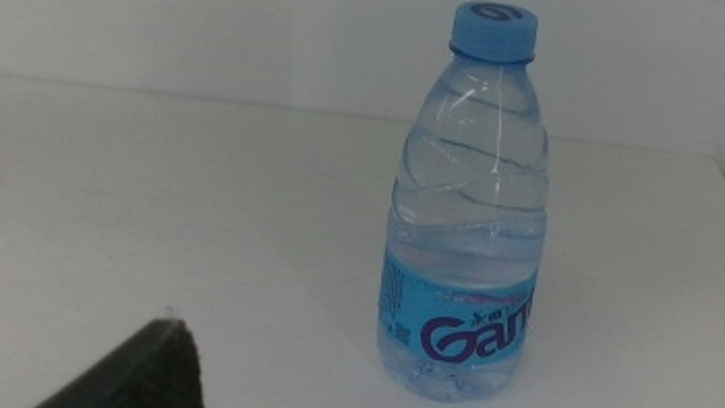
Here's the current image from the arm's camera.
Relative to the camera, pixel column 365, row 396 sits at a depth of 15.8 inches.
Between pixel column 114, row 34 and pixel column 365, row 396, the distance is 13.6 inches.
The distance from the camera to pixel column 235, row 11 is 24.4 inches.
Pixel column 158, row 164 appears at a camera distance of 22.3 inches.
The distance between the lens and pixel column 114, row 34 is 24.9 inches.
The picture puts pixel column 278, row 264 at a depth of 19.0 inches.
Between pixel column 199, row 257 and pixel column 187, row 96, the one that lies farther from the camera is pixel column 187, row 96.
